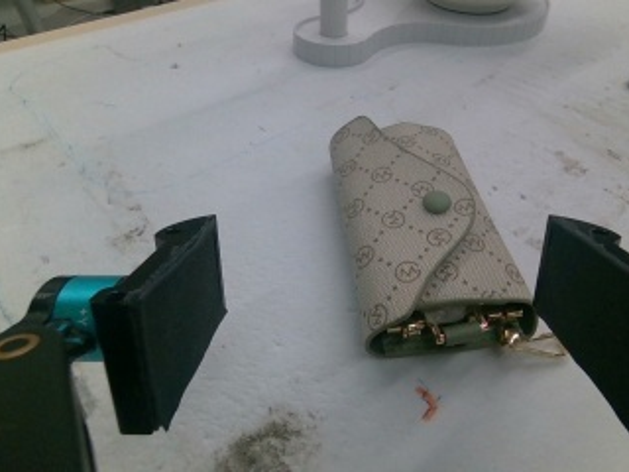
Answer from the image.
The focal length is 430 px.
In the depth comparison of pixel (325, 325) and pixel (319, 91), the closer one is pixel (325, 325).
Straight-line distance, pixel (384, 209) to pixel (189, 73): 20 centimetres.
Between pixel (384, 209) and pixel (346, 18), the one lying at greater depth is pixel (346, 18).
Seen from the camera, pixel (189, 73) lies at a depth of 29 centimetres.
The estimated depth of pixel (515, 325) from the camera is 14 centimetres.
From the lens, pixel (321, 392) is about 14 centimetres away.
